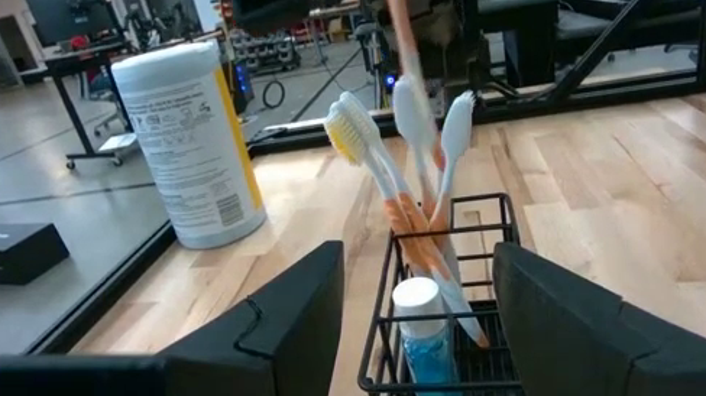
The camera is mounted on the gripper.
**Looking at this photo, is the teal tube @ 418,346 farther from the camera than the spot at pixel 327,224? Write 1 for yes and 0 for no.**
0

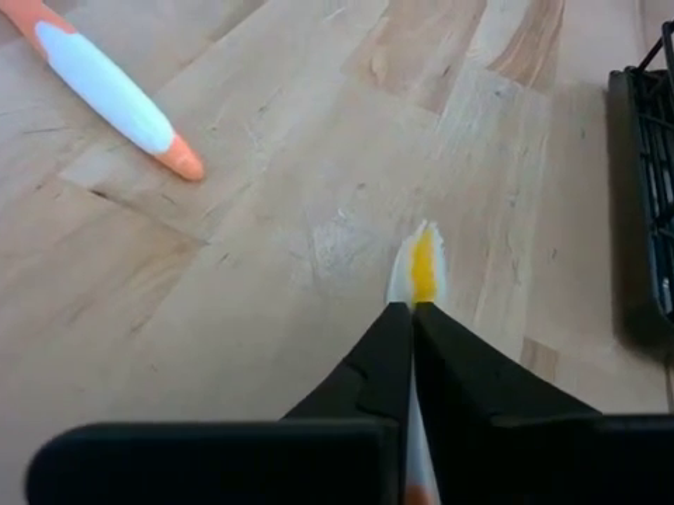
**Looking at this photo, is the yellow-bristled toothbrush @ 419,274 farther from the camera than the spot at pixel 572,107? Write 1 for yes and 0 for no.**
0

